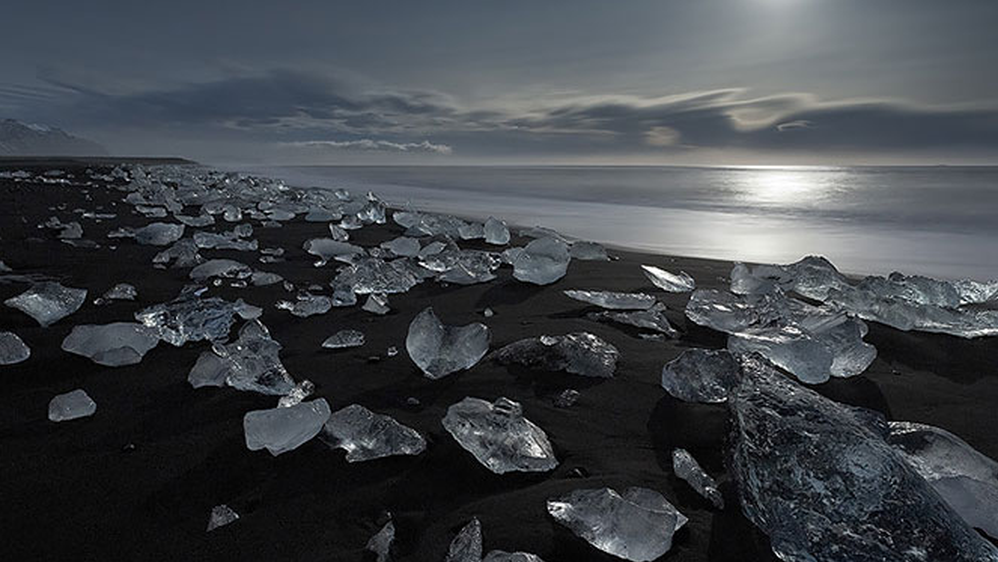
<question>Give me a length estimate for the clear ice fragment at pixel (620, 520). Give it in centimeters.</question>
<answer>Around 39 centimeters, longest side.</answer>
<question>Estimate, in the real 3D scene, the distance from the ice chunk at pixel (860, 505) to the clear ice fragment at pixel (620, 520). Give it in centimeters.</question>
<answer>~67 centimeters</answer>
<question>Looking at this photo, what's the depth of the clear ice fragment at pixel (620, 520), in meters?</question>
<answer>1.91 meters, roughly.</answer>
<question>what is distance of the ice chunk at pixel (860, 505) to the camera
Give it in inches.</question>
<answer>The camera is 74 inches from the ice chunk at pixel (860, 505).</answer>
